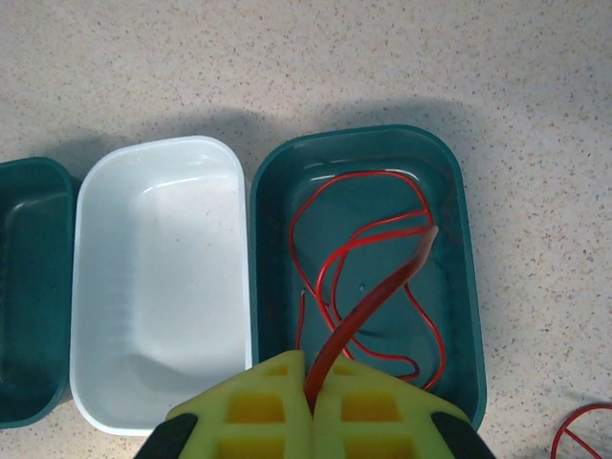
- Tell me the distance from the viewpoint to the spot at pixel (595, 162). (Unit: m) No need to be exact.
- Its depth is about 0.32 m.
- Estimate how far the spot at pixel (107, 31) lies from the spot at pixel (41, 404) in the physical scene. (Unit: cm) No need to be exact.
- 42 cm or so.
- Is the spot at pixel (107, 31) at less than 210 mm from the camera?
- No.
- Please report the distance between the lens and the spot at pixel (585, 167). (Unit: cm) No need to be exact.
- 32 cm from the camera.
